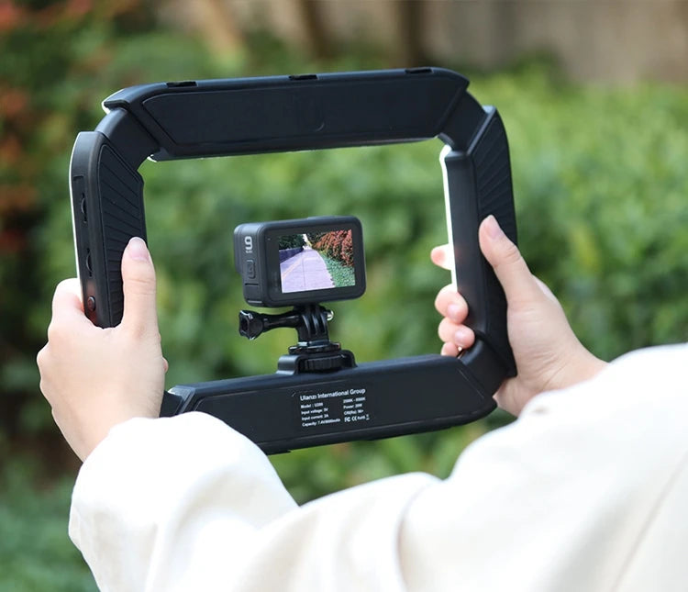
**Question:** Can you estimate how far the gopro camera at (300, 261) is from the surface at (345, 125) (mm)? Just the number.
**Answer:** 90

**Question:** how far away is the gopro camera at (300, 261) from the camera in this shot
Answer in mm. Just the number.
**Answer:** 1062

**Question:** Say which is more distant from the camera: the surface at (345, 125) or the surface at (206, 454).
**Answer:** surface at (345, 125)

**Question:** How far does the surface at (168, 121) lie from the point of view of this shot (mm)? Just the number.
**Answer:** 1039

